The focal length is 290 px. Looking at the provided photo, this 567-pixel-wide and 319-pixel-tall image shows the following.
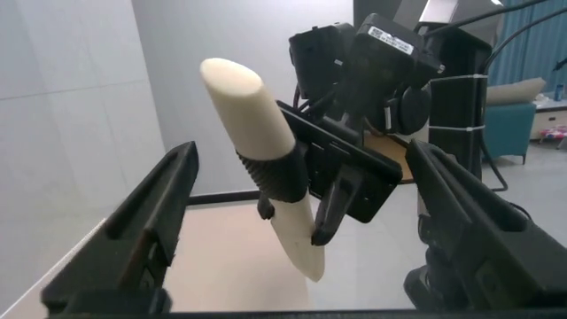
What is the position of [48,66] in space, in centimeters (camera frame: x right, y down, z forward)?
(-58.5, -24.6, 70.8)

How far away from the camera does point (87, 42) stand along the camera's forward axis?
87.7cm

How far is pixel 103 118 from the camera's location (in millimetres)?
939

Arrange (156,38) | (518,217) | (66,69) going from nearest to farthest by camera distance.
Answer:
(518,217) → (66,69) → (156,38)

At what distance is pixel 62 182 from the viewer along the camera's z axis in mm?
740

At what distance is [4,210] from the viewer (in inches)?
22.47

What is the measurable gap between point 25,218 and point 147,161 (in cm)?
60.3

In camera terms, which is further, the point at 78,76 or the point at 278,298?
the point at 78,76

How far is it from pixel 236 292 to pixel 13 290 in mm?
462

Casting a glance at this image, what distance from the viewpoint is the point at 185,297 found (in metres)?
0.54

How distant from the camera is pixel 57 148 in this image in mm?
722

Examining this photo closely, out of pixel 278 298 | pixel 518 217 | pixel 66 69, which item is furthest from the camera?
pixel 66 69

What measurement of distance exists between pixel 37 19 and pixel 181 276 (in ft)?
2.29

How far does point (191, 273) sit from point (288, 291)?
214 mm

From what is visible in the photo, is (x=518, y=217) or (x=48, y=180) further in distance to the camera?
(x=48, y=180)

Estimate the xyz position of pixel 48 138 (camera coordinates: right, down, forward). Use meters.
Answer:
(-0.573, -0.065, 0.695)

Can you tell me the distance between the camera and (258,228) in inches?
29.67

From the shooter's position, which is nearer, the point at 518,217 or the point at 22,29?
the point at 518,217

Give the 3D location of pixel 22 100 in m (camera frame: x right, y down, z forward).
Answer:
(-0.578, -0.144, 0.630)

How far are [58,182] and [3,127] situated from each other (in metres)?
0.18

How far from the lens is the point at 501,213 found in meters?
0.08

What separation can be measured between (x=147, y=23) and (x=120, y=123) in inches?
20.23

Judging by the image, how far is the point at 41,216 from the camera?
2.171 feet
